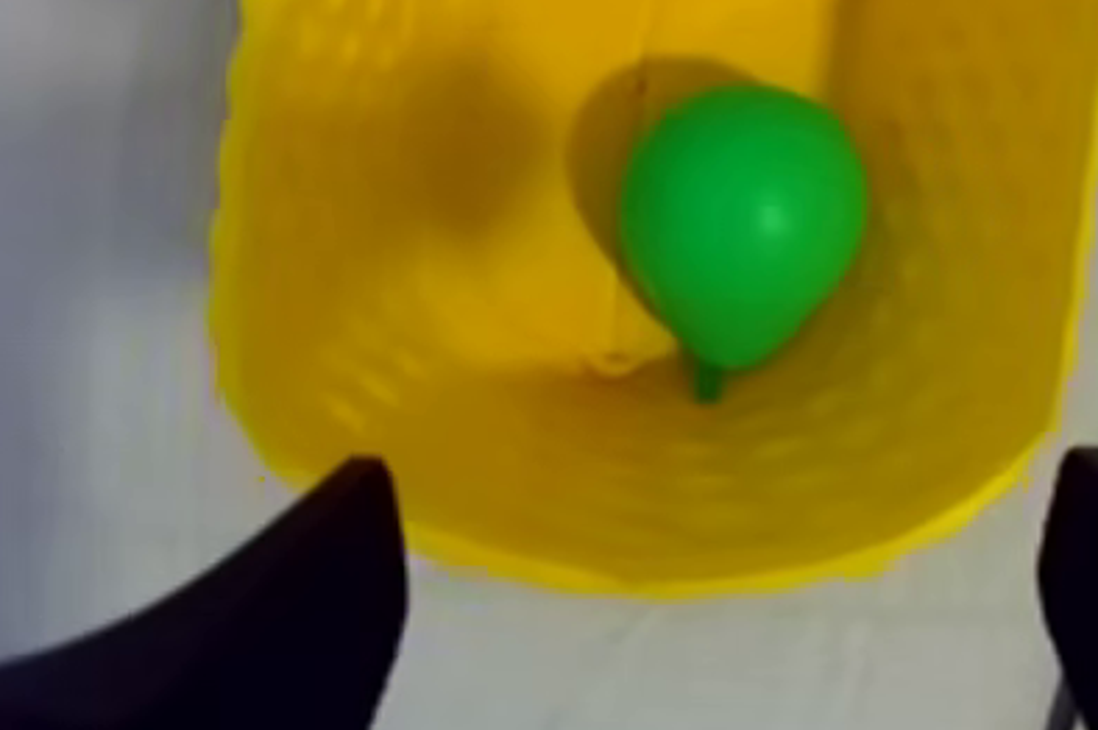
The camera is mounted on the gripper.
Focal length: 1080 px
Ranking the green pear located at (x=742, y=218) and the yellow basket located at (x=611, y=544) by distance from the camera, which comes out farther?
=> The green pear.
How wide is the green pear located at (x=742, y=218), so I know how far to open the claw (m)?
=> 0.068 metres.
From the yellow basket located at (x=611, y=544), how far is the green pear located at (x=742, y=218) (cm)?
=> 8.7 centimetres.
